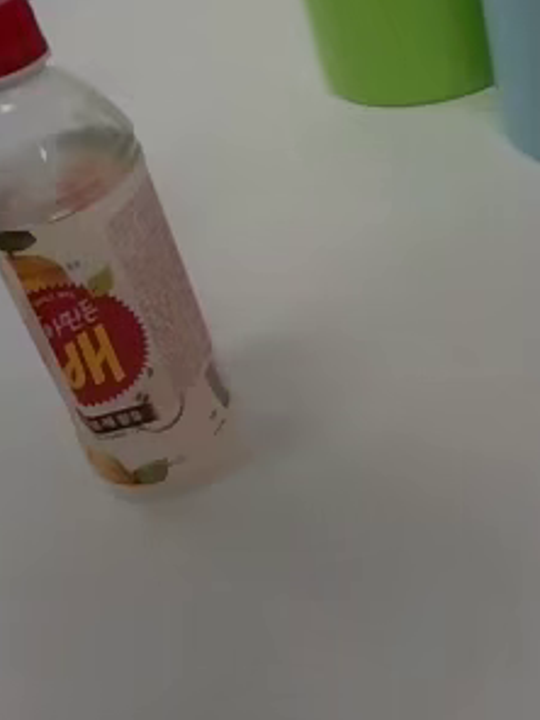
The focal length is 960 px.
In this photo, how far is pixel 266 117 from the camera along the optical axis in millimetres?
639

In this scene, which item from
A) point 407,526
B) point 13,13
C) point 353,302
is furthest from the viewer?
point 353,302

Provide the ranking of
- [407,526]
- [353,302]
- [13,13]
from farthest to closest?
[353,302] → [407,526] → [13,13]

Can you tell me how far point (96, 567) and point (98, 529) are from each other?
0.019 meters

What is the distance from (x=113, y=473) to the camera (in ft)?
1.306

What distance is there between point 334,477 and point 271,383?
67mm

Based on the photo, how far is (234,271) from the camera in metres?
0.511

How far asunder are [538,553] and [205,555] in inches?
4.79

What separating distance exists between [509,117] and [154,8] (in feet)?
1.507

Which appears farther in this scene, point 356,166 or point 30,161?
point 356,166

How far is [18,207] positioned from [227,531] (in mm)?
150

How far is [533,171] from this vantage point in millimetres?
514

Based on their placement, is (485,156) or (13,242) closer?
(13,242)

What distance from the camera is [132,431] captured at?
15.04 inches

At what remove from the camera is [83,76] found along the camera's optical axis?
0.780 m

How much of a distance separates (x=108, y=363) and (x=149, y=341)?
0.017m

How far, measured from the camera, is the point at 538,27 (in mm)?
460

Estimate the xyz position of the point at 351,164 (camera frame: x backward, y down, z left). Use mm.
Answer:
(-567, -118, -49)

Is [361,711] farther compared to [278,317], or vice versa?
[278,317]

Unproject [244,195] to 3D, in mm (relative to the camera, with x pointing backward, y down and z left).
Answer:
(-570, -99, 15)

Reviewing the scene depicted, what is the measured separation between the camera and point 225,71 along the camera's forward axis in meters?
0.715

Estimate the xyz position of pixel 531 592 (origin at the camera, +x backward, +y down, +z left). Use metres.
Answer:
(-0.332, 0.075, -0.086)

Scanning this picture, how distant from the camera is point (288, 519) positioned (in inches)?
14.96
